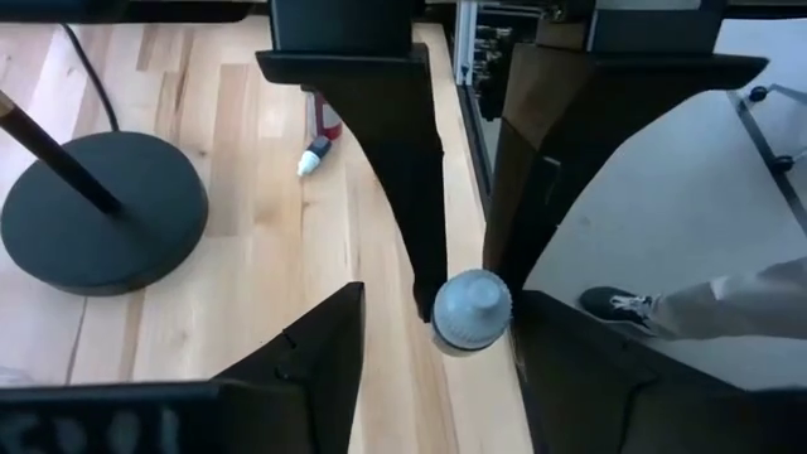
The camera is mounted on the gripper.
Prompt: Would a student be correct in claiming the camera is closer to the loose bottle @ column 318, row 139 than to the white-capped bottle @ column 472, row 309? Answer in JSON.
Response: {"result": "no"}

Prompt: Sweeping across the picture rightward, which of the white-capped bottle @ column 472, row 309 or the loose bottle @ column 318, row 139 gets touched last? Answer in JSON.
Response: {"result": "the white-capped bottle"}

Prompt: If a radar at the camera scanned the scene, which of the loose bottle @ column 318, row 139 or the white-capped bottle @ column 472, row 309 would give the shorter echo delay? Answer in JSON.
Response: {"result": "the white-capped bottle"}

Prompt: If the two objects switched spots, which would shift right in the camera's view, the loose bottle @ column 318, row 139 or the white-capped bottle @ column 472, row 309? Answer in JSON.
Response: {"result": "the loose bottle"}

